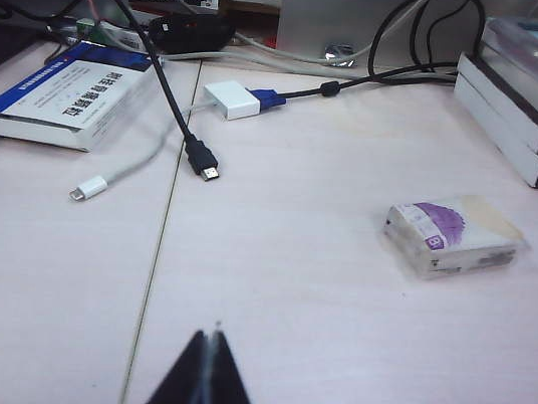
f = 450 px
Shifting the gripper to the camera's right: is that moving closer to the packet located at column 455, row 233?
Answer: yes
If a person described the black plug located at column 203, row 164 as being to the left of the packet located at column 455, row 233 here, did they get it right?
Answer: yes
Taking the top-left corner as the origin, which would have the maximum y pixel coordinate, the black plug located at column 203, row 164 or the white-and-blue adapter located at column 243, row 99?
Answer: the black plug
